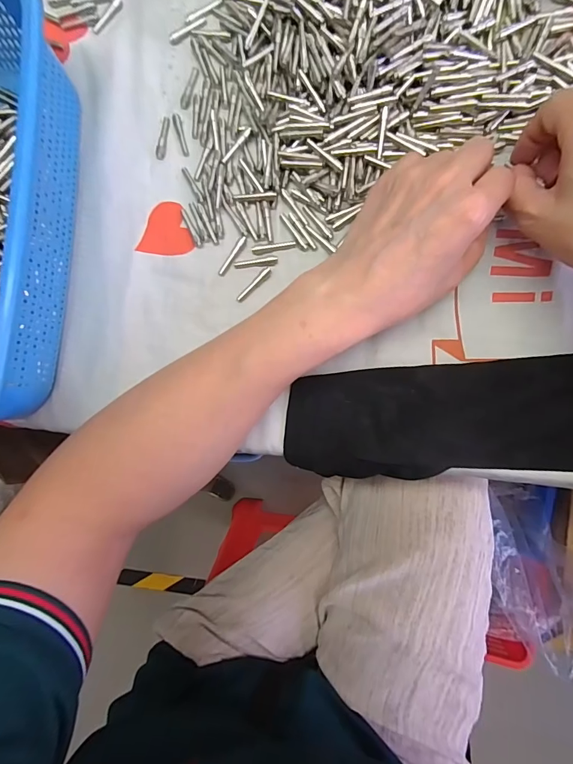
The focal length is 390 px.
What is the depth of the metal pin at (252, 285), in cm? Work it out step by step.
Opposite edges: (236, 300), (271, 267)
Real size: about 3.2 cm
Apparent size = sqrt((271 - 236)^2 + (300 - 267)^2) = 48 px
Depth = focal length * real size / apparent size = 390 * 3.2 / 48 = 26.0 cm
